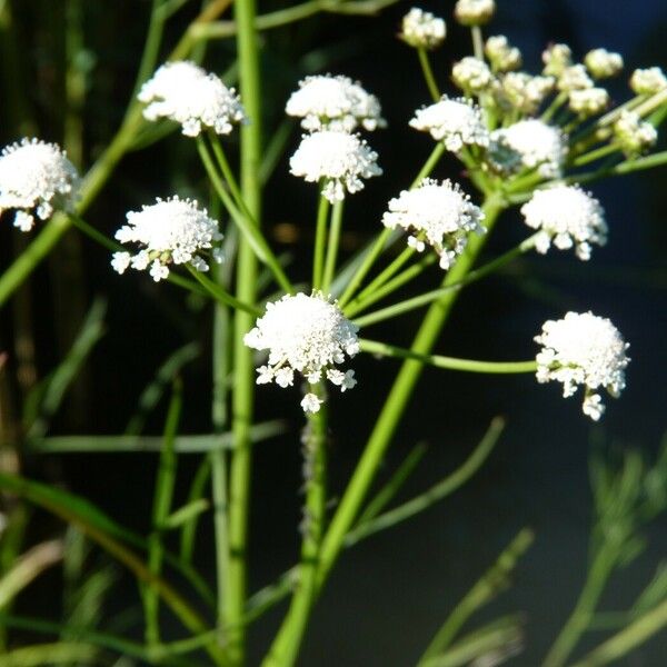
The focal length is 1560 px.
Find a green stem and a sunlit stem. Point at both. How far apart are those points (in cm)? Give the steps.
Green stem: pixel (398, 405), depth: about 19.0 cm
Sunlit stem: pixel (320, 240), depth: about 17.2 cm
Difference in the image plane: about 2.1 cm
Depth difference = 19.0 - 17.2 = 1.8 cm
Distance = sqrt(difference in the image plane^2 + depth difference^2) = sqrt(2.1^2 + 1.8^2) = 2.8 cm
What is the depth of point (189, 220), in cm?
17.3
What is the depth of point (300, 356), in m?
0.164
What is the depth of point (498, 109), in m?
0.194
